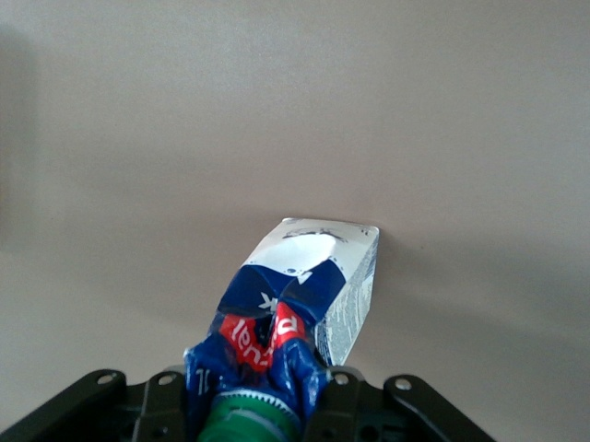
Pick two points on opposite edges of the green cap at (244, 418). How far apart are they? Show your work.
Actual span ≈ 2.4 cm
Edge pixels: (207, 418), (291, 418)
Span in the image = 291 − 207 = 84 px
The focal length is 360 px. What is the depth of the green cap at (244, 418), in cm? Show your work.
Depth = focal length × actual span / span in the image = 360 × 2.4 / 84 = 10.3 cm
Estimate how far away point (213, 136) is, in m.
0.29
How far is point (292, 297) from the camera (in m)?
0.14
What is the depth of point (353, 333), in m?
0.23
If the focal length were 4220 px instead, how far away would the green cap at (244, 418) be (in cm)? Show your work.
Depth = focal length × actual span / span in the image = 4220 × 2.4 / 84 = 120.6 cm
